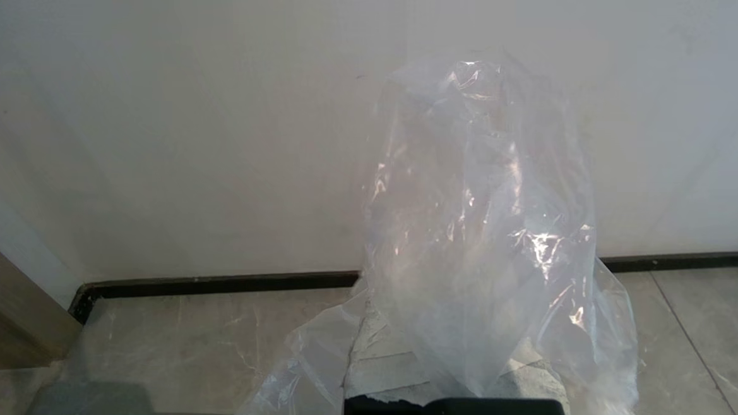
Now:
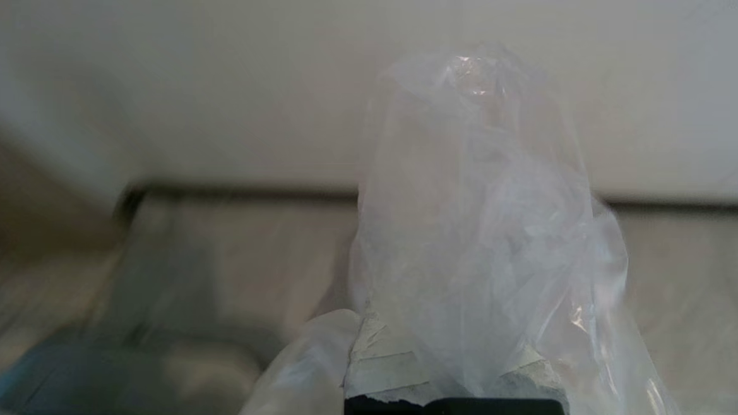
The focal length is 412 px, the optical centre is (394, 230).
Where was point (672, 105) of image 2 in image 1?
[584, 169]
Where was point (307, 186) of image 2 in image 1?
[270, 275]
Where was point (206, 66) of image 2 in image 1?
[179, 155]
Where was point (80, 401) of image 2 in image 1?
out of view
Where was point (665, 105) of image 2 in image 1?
[578, 169]
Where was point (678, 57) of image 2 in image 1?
[578, 128]
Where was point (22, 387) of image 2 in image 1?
out of view
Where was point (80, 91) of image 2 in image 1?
[52, 186]
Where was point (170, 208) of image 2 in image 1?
[126, 309]
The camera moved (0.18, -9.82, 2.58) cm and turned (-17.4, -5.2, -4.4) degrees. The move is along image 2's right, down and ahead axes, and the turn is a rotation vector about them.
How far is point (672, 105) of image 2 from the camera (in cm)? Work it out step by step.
In image 1: (584, 169)
Lens distortion: small
With the camera's turn undone = (584, 169) rotated by (17.4, 5.2, 4.4) degrees = (663, 43)
Parallax in y = 43 - 105 = -62 px
Pixels from centre = 43 - 230 = -187 px
Depth = (focal length * move down - pixels from centre * move ahead) / parallax = (412 * (-9.82) - (-187) * 2.58) / (-62) = (-4045.84 - (-482.46)) / (-62) = -3563.38 / (-62) = 57.5 cm
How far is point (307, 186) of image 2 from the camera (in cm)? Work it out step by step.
In image 1: (270, 275)
Lens distortion: small
With the camera's turn undone = (270, 275) rotated by (17.4, 5.2, 4.4) degrees = (310, 141)
Parallax in y = 141 - 186 = -45 px
Pixels from centre = 141 - 230 = -89 px
Depth = (focal length * move down - pixels from centre * move ahead) / parallax = (412 * (-9.82) - (-89) * 2.58) / (-45) = (-4045.84 - (-229.62)) / (-45) = -3816.22 / (-45) = 84.8 cm
